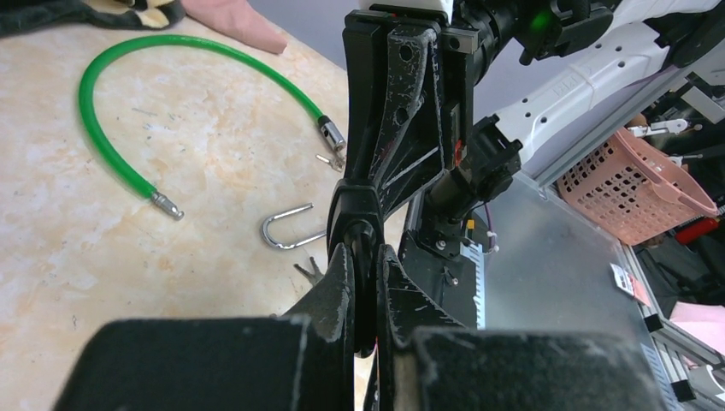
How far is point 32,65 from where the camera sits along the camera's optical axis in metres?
0.363

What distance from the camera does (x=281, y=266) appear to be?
1.205 ft

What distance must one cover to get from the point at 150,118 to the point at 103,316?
0.223 metres

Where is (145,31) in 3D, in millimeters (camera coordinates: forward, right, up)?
(481, -293, 229)

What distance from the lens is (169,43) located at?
486 millimetres

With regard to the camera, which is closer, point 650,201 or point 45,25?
point 45,25

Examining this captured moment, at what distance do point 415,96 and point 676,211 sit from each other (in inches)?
33.69

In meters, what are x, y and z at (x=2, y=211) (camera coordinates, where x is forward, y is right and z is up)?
(0.273, -0.273, -0.005)

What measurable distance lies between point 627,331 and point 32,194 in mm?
815

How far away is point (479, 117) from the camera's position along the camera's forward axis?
78.4cm

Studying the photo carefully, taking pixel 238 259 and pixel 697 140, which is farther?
pixel 697 140

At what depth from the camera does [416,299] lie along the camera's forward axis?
9.3 cm

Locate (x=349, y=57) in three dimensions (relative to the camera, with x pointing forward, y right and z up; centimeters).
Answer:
(20.9, -1.1, 8.4)

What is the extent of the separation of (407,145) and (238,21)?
19.12 inches

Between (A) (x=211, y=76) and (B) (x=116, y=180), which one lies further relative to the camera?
(A) (x=211, y=76)

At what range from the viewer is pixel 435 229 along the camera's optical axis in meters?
0.515

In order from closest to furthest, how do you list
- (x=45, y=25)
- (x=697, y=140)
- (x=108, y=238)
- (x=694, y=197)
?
(x=108, y=238) → (x=45, y=25) → (x=694, y=197) → (x=697, y=140)

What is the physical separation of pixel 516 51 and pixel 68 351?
0.753m

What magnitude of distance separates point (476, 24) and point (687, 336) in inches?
30.11

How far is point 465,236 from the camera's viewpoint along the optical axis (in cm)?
54.1

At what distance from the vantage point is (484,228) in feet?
1.967

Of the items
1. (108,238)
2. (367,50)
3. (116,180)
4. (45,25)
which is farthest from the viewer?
(45,25)

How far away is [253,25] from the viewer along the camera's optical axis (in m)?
0.592
